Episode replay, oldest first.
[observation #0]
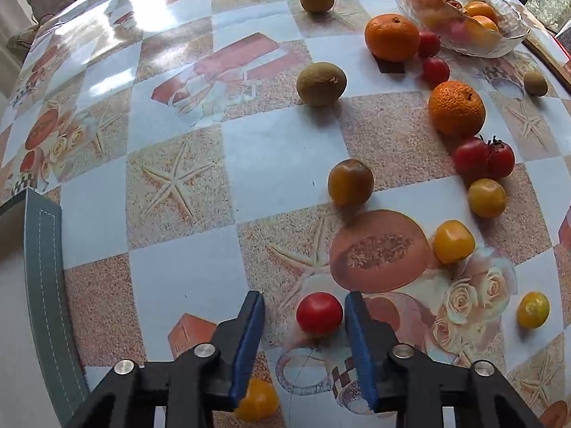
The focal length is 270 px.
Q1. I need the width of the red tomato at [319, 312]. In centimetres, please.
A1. ~2.1 cm

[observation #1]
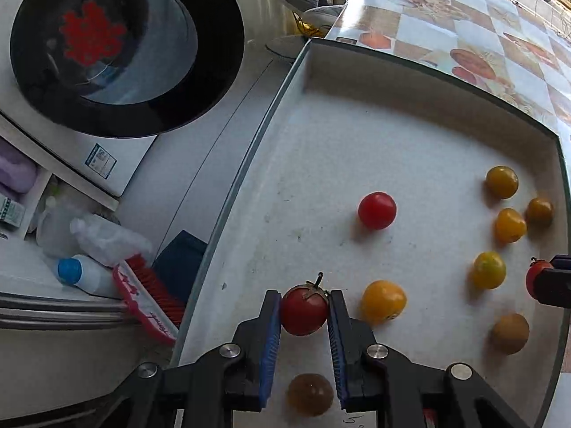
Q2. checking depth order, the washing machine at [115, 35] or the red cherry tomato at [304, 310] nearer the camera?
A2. the red cherry tomato

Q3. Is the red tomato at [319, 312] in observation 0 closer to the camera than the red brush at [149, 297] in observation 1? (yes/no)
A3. yes

